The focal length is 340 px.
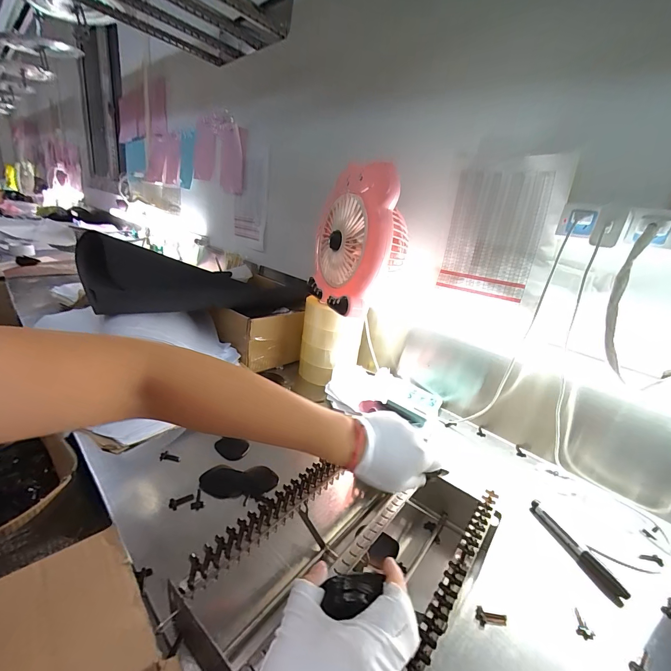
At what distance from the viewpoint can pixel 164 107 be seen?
4.716 ft

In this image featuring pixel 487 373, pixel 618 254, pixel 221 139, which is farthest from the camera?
pixel 221 139

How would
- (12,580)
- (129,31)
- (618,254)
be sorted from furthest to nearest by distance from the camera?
(129,31)
(618,254)
(12,580)

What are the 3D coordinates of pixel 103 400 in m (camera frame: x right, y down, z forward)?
(-0.176, 0.049, 0.259)

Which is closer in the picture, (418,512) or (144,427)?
(418,512)

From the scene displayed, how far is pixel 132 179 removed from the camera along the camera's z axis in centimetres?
178.7

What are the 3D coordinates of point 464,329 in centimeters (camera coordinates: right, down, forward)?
(27.8, -1.4, 73.6)

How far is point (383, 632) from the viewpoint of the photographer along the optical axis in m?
0.225

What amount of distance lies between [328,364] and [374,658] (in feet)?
1.877

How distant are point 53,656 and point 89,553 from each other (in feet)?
0.263

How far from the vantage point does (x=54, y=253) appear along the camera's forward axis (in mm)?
1728

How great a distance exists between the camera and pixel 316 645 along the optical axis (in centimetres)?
21.9

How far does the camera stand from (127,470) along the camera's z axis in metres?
0.623

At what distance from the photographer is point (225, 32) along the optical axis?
1.856 feet

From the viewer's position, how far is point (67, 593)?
309 mm

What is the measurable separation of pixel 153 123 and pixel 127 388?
1.739 meters

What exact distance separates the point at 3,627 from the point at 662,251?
83.6 cm

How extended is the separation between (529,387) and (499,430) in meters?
0.109

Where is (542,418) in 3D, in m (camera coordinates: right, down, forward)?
(0.413, 0.166, 0.680)

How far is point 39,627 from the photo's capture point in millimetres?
287

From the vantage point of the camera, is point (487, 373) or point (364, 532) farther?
point (487, 373)

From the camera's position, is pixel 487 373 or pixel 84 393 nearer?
pixel 84 393

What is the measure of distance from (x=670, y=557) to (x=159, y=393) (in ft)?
2.222
